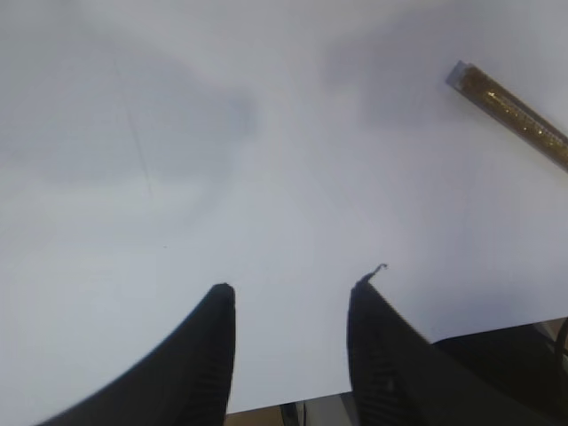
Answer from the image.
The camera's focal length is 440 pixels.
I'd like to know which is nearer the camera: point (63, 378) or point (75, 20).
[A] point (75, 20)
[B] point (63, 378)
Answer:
A
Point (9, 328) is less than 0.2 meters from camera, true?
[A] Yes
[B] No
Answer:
B
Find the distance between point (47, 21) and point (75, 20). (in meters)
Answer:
0.014 meters
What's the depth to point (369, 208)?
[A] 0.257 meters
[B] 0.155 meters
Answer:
A
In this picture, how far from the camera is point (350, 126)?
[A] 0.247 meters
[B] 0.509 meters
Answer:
A
